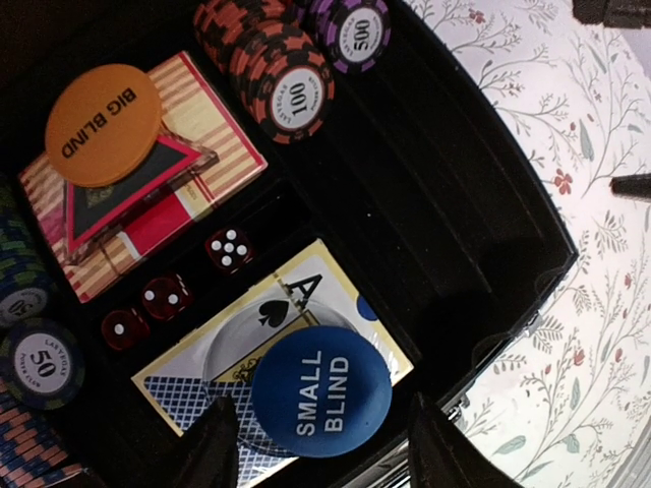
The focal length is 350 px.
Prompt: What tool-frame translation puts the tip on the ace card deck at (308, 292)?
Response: left: 5 mm / up: 16 mm / forward: 42 mm

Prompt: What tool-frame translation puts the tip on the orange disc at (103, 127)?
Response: left: 78 mm / up: 79 mm / forward: 47 mm

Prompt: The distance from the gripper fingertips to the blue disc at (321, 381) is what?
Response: approximately 15 mm

